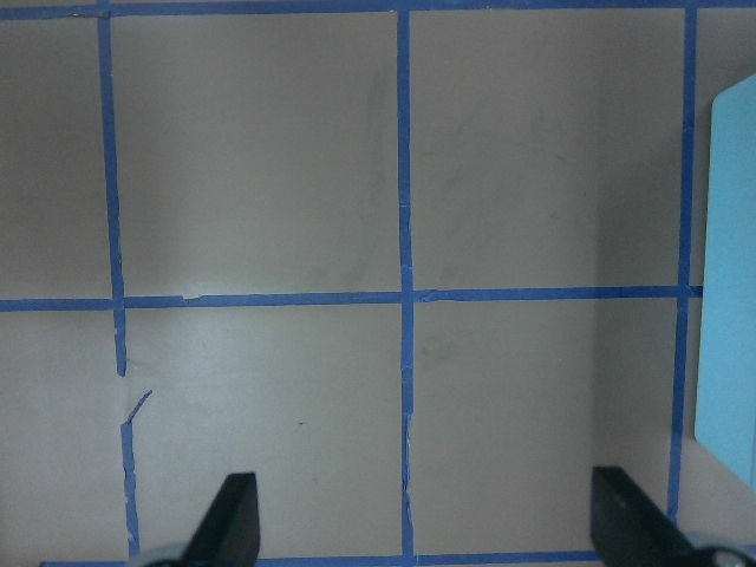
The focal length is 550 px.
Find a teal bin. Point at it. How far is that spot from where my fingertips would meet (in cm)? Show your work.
Where the fingertips would meet: pixel (422, 485), depth: about 16.0 cm
Teal bin: pixel (732, 272), depth: about 42.3 cm
Ahead = object depth - fingertip depth = 42.3 - 16.0 = 26.3 cm
Right of the fingertips: about 26.0 cm
Down from the fingertips: about -6.6 cm
Total distance = sqrt(ahead^2 + right^2 + down^2) = sqrt(26.3^2 + 26.0^2 + (-6.6)^2) = 37.6 cm
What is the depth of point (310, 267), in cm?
46.3
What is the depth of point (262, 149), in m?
0.452
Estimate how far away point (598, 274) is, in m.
0.466
